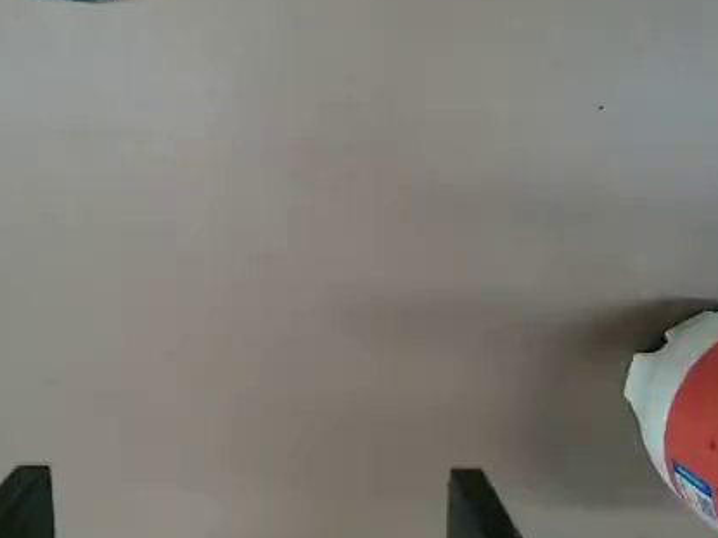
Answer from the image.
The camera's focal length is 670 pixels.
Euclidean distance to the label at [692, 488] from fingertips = 17 in.
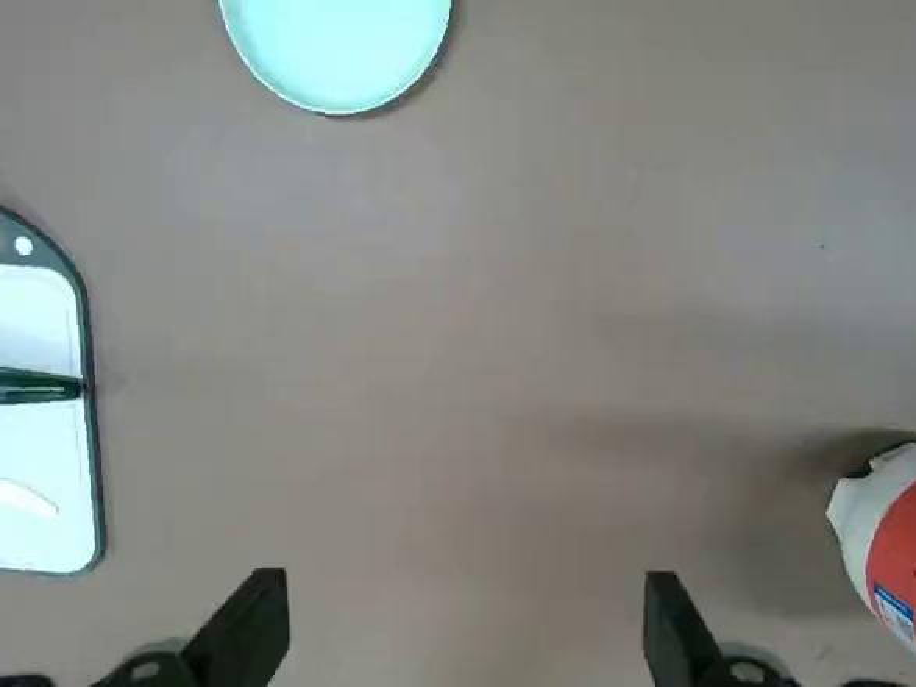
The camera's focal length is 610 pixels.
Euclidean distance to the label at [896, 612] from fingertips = 17 in.
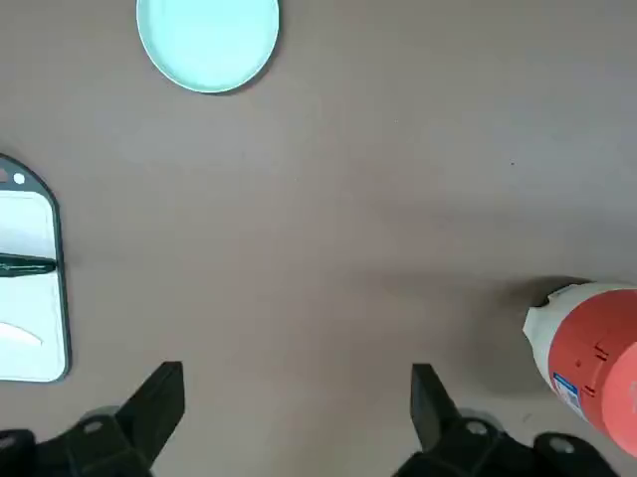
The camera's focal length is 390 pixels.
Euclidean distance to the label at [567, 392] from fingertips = 18 in.
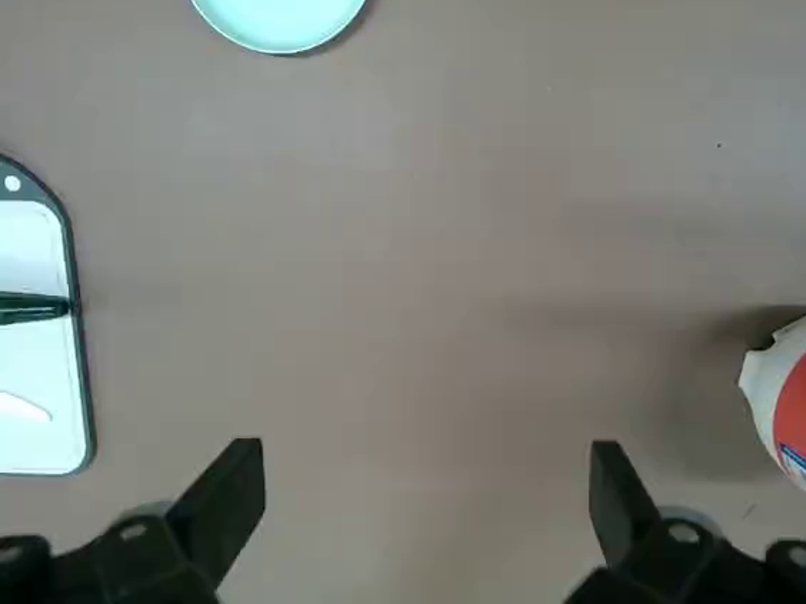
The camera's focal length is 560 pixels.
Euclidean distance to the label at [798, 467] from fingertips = 17 in.
